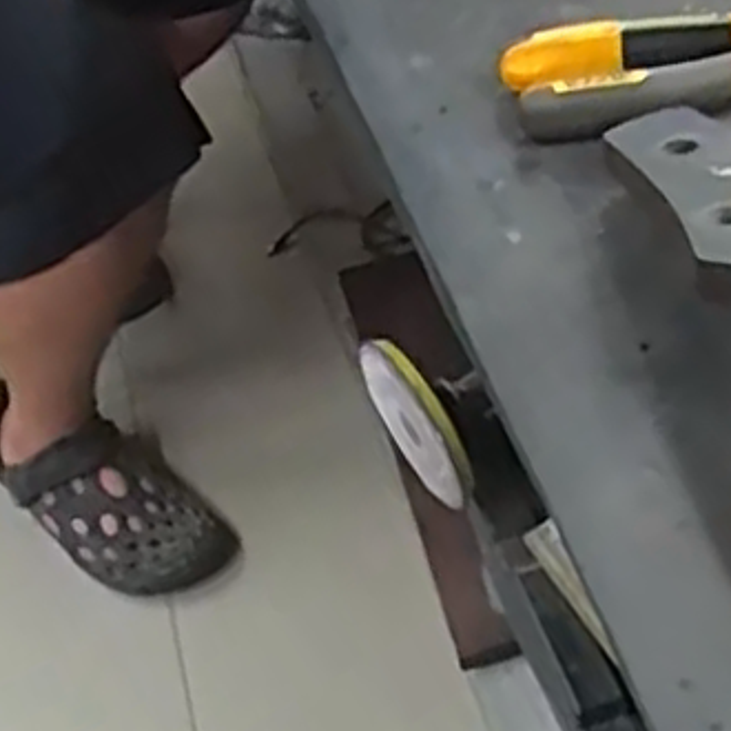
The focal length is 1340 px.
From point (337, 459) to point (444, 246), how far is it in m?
0.876

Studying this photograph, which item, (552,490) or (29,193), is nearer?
(552,490)

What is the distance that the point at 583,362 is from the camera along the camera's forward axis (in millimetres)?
461

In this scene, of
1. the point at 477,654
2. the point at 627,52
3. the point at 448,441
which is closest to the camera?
the point at 627,52

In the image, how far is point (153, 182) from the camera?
1075 millimetres

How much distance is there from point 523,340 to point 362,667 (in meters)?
0.830

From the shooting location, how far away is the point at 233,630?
1.295 meters

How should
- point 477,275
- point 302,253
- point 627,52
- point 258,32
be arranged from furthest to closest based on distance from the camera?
1. point 258,32
2. point 302,253
3. point 627,52
4. point 477,275

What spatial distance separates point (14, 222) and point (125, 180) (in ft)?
0.345

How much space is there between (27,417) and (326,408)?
29.7cm

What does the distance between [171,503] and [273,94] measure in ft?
2.471

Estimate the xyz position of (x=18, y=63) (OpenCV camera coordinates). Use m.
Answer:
(-0.280, -0.245, 1.085)

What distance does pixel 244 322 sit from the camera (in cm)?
167.1

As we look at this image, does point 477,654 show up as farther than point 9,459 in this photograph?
No

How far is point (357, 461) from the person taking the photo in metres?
1.351

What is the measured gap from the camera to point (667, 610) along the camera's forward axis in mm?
393

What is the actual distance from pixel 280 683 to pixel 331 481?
0.200 meters

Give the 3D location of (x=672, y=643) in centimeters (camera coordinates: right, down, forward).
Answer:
(8.7, 7.9, 38.5)

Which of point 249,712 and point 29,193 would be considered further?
point 249,712

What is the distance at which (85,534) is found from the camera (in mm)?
1334

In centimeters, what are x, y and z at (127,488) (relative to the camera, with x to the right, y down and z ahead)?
(-23.2, 11.9, 134.0)

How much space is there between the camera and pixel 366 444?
1.358m

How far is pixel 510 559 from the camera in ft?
2.793
